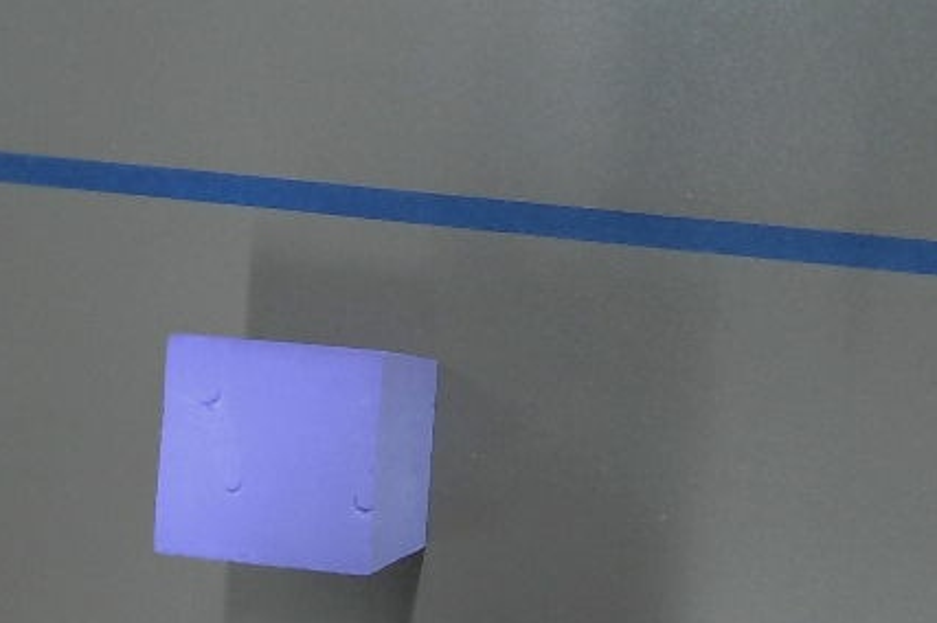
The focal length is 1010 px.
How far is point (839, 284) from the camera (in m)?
0.31
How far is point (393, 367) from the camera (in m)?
0.28
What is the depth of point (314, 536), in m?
0.27
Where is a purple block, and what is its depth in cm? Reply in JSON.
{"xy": [292, 446], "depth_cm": 27.0}
